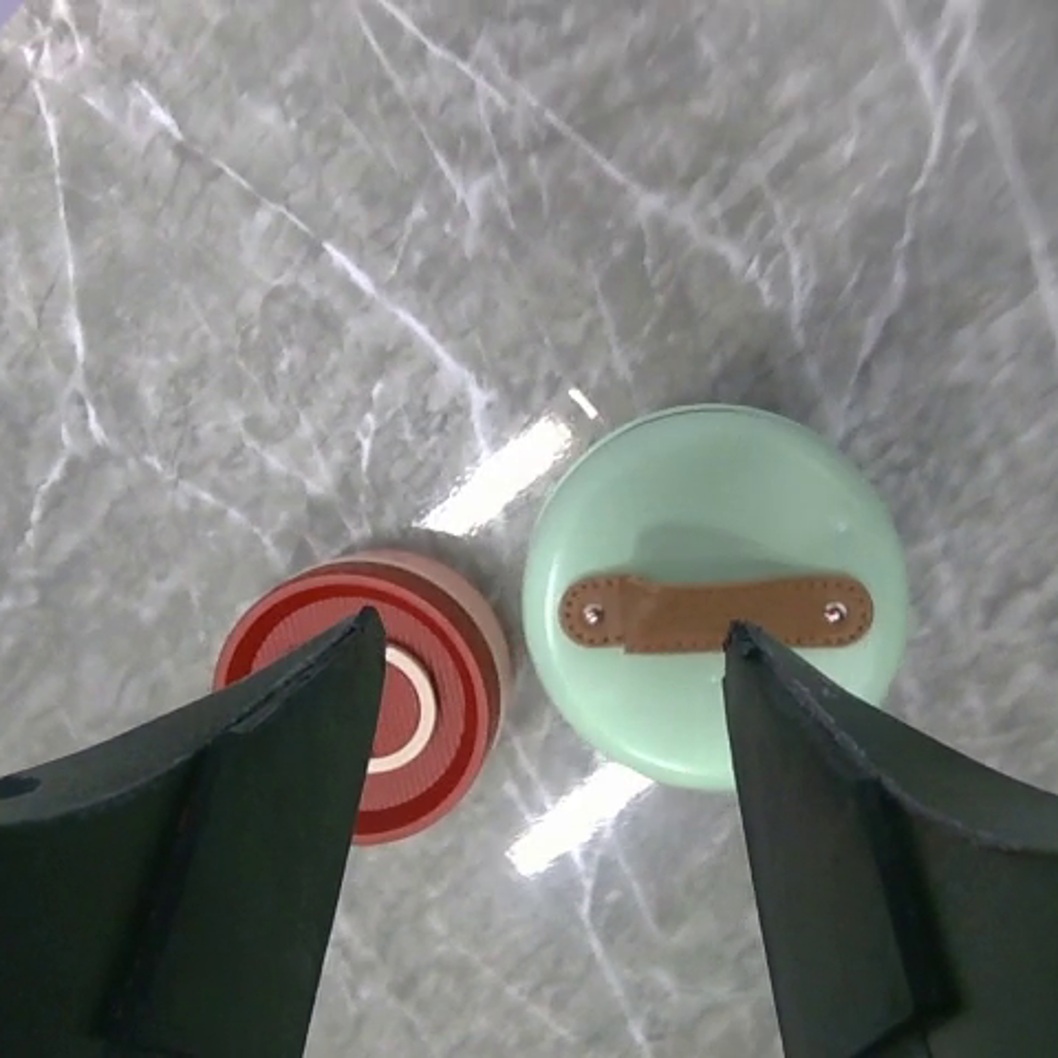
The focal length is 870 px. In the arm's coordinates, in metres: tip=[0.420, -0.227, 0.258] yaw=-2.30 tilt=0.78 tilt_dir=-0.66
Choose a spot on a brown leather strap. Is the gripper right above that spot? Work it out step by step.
Brown leather strap: pixel (624, 611)
Spot straight below the gripper: (586, 569)
Gap right in the picture ≈ 0.011 m
Gap up in the picture ≈ -0.011 m
Picture right, in the arm's axes = (cos(yaw), sin(yaw)) = (cos(-2.30), sin(-2.30)) = (-0.666, -0.746)
Picture up, in the arm's axes = (-sin(yaw), cos(yaw)) = (0.746, -0.666)
Move = gap right × picture right + gap up × picture up = 0.011 × (-0.666, -0.746) + (-0.011) × (0.746, -0.666) = (-0.016, -0.001) m
New position = tip + move = (0.420, -0.227) + (-0.016, -0.001) = (0.404, -0.228) m
Distance to move = √((-0.016)² + (-0.001)²) = 0.016 m
Lined up (within 0.02 m)? 0.016 < 0.02, so yes
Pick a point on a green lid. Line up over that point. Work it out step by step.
Green lid: pixel (704, 494)
Spot straight below the gripper: (586, 569)
Gap right in the picture ≈ 0.031 m
Gap up in the picture ≈ 0.021 m
Picture right, in the arm's axes = (cos(yaw), sin(yaw)) = (cos(-2.30), sin(-2.30)) = (-0.666, -0.746)
Picture up, in the arm's axes = (-sin(yaw), cos(yaw)) = (0.746, -0.666)
Move = gap right × picture right + gap up × picture up = 0.031 × (-0.666, -0.746) + 0.021 × (0.746, -0.666) = (-0.005, -0.037) m
New position = tip + move = (0.420, -0.227) + (-0.005, -0.037) = (0.415, -0.264) m
Distance to move = √((-0.005)² + (-0.037)²) = 0.037 m
Lined up to begin with (within 0.02 m)? 0.037 ≥ 0.02, so no
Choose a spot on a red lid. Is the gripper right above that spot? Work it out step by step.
Red lid: pixel (444, 684)
Spot straight below the gripper: (586, 569)
Gap right in the picture ≈ -0.066 m
Gap up in the picture ≈ -0.064 m
Picture right, in the arm's axes = (cos(yaw), sin(yaw)) = (cos(-2.30), sin(-2.30)) = (-0.666, -0.746)
Picture up, in the arm's axes = (-sin(yaw), cos(yaw)) = (0.746, -0.666)
Move = gap right × picture right + gap up × picture up = -0.066 × (-0.666, -0.746) + (-0.064) × (0.746, -0.666) = (-0.004, 0.092) m
New position = tip + move = (0.420, -0.227) + (-0.004, 0.092) = (0.416, -0.135) m
Distance to move = √((-0.004)² + 0.092²) = 0.092 m
Lined up (within 0.02 m)? 0.092 ≥ 0.02, so no
